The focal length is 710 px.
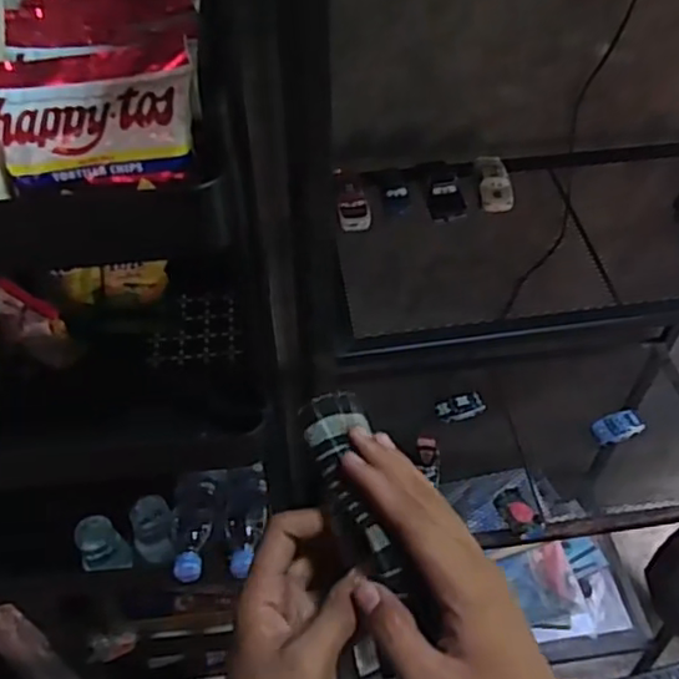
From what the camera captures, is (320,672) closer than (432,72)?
Yes

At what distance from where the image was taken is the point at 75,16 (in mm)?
483

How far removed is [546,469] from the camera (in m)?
1.30

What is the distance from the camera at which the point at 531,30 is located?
27.41 inches

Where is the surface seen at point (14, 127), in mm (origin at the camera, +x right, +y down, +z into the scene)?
(-199, -129, 428)

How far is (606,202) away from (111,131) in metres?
0.63

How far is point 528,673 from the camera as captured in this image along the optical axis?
0.34m

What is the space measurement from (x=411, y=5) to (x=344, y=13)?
66mm

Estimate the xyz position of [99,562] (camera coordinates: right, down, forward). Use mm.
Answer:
(-299, 277, 897)

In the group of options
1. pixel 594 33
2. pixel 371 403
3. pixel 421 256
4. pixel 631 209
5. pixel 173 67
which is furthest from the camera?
pixel 371 403

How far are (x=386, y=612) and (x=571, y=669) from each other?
1217mm

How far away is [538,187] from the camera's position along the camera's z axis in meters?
0.88

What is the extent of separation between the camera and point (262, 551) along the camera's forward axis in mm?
382

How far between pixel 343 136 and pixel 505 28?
0.19 meters

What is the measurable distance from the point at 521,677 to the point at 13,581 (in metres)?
0.82

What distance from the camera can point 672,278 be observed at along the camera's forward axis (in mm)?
963

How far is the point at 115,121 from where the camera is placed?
435 mm

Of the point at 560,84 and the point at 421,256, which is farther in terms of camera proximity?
the point at 421,256

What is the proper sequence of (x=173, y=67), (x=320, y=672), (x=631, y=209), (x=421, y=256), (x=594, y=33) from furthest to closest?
(x=421, y=256)
(x=631, y=209)
(x=594, y=33)
(x=173, y=67)
(x=320, y=672)

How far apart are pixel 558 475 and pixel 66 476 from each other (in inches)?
33.71

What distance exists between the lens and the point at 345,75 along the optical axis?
0.70 m

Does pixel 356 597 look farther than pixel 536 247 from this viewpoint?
No

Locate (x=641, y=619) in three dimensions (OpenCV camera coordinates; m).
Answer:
(0.521, 0.483, 1.263)
